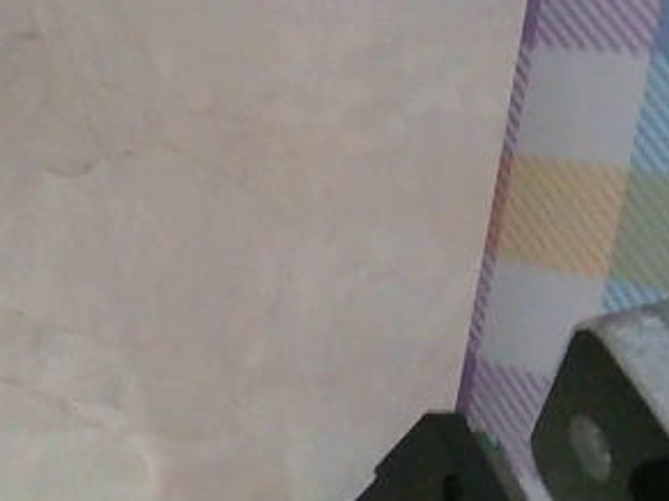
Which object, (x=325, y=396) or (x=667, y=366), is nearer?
(x=667, y=366)

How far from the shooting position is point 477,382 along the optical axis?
31.75 inches

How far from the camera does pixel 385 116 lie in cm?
52.3

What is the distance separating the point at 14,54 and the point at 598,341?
0.703ft

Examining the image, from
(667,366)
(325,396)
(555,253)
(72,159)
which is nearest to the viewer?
(667,366)

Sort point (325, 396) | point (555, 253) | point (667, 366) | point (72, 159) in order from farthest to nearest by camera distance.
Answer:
point (555, 253) > point (325, 396) > point (72, 159) > point (667, 366)

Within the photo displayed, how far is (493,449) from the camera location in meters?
0.188

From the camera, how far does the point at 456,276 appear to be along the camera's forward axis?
2.235 ft

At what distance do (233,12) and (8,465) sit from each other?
203 mm

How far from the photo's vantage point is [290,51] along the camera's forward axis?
0.422 metres

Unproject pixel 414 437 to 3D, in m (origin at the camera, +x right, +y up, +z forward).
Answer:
(0.016, -0.038, 0.189)

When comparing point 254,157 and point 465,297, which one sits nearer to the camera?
point 254,157

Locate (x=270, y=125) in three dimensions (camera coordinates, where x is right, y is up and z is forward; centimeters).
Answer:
(-3.0, 5.8, 41.8)

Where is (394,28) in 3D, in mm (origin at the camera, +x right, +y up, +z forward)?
(32, 123, 512)

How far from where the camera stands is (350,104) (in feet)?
1.586

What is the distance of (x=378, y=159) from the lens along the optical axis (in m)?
0.525

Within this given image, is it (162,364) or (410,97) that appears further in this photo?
(410,97)

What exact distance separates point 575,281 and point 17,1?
0.580 metres

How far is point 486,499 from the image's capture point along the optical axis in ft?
0.579

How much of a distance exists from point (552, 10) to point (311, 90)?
380mm

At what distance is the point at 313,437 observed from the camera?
0.528 meters

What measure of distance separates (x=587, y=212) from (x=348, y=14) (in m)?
0.360

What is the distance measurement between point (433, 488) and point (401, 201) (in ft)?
1.282
